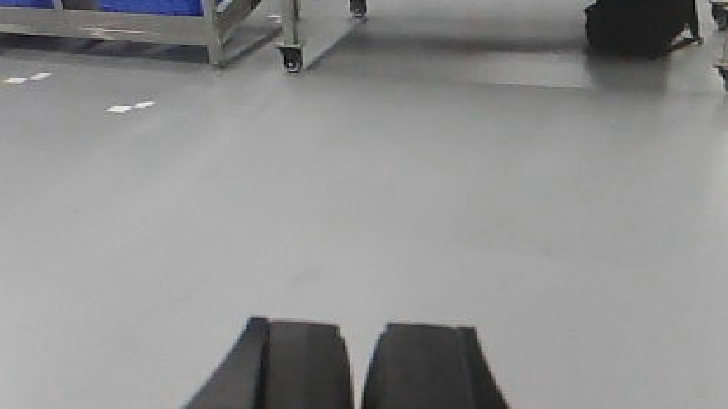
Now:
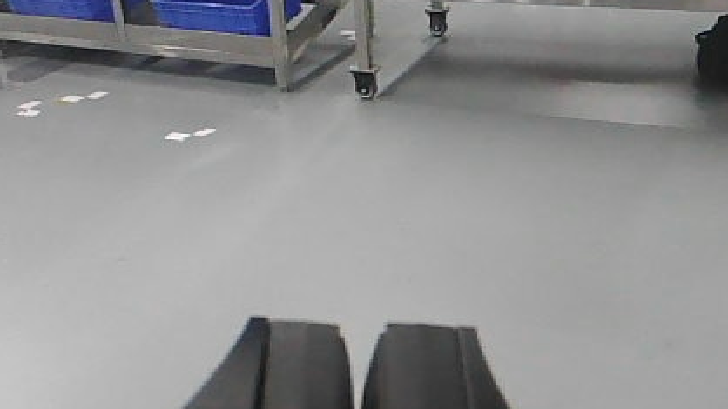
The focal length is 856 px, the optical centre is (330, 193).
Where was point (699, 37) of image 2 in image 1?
[587, 10]
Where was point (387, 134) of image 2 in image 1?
[312, 101]
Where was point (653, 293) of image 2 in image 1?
[539, 217]
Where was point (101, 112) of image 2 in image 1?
[45, 91]
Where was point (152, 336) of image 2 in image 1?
[106, 271]
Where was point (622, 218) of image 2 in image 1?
[516, 160]
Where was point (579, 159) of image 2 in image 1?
[481, 115]
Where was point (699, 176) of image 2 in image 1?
[583, 125]
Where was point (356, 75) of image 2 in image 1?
[283, 50]
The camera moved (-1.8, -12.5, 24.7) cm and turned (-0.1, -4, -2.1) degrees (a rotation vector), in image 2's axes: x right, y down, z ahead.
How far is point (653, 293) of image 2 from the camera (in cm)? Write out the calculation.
Match in image 1: (539, 217)
Lens distortion: small
With the camera's turn undone = (539, 217) rotated by (0.1, 4, 2.1) degrees = (602, 225)
Parallax in y = 225 − 293 = -68 px
Pixels from centre = 225 − 193 = 32 px
Depth = (focal length × move down − pixels from centre × move ahead) ÷ parallax = (856 × (-12.5) − 32 × 24.7) ÷ (-68) = (-10700 − 790.4) ÷ (-68) = -11490.4 ÷ (-68) = 169.0 cm
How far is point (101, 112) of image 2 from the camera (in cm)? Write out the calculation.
Match in image 1: (45, 91)
Lens distortion: small
With the camera's turn undone = (45, 91) rotated by (0.1, 4, 2.1) degrees = (114, 82)
Parallax in y = 82 − 112 = -30 px
Pixels from centre = 82 − 193 = -111 px
Depth = (focal length × move down − pixels from centre × move ahead) ÷ parallax = (856 × (-12.5) − (-111) × 24.7) ÷ (-30) = (-10700 − (-2741.7)) ÷ (-30) = -7958.3 ÷ (-30) = 265.3 cm
